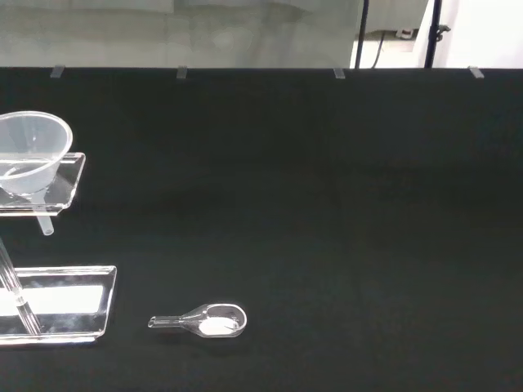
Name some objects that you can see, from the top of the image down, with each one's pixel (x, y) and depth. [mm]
- clear plastic funnel: [33, 144]; 462 mm
- clear acrylic stand: [39, 178]; 417 mm
- clear glass scoop: [214, 320]; 554 mm

